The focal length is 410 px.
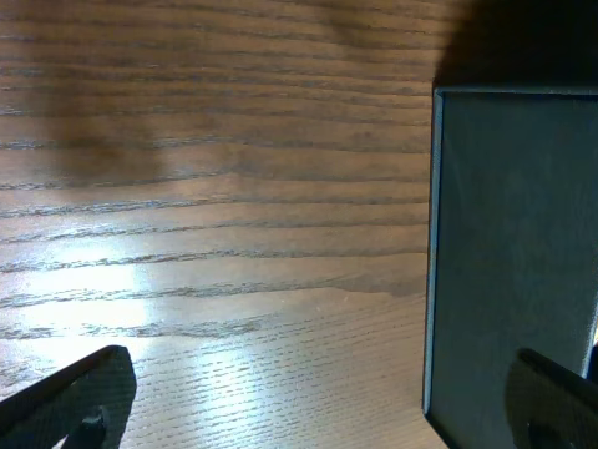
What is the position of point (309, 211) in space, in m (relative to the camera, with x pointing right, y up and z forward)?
(0.005, 0.005, 0.166)

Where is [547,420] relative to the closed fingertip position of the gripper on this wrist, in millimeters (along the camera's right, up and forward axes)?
(46, -5, -19)

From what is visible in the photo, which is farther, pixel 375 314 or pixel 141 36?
pixel 375 314

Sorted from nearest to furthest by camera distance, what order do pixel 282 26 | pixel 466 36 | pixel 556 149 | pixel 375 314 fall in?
pixel 556 149 < pixel 282 26 < pixel 466 36 < pixel 375 314

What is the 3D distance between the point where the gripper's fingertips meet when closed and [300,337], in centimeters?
9.1

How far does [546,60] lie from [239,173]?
0.15 m

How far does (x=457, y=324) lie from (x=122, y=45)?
17.2 centimetres

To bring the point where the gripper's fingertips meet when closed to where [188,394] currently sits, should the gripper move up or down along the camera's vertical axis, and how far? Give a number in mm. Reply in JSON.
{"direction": "down", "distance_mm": 40}

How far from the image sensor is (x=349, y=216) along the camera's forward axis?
0.17 m

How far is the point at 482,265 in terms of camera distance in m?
0.16

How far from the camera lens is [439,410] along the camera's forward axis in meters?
0.22

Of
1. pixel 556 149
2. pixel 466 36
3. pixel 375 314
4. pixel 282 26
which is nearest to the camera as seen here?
pixel 556 149

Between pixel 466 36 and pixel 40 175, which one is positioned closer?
pixel 40 175

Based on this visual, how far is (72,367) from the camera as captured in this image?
0.266 ft

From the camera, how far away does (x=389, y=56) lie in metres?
0.15

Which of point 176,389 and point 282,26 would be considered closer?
point 282,26

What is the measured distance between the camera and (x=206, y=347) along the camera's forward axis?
17.1 centimetres

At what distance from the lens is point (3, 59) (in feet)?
0.39

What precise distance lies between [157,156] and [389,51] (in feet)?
0.31

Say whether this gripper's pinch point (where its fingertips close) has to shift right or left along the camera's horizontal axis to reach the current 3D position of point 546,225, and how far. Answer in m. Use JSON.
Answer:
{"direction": "right", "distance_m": 0.075}

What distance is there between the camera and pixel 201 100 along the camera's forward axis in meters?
0.14

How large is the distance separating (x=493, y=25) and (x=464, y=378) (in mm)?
158

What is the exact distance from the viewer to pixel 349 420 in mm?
212

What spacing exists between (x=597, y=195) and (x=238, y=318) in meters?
0.13

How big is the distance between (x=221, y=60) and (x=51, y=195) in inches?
2.80

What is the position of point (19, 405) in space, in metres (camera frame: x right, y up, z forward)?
(-0.045, -0.029, 0.067)

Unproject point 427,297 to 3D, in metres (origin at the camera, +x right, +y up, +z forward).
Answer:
(0.065, -0.036, 0.200)
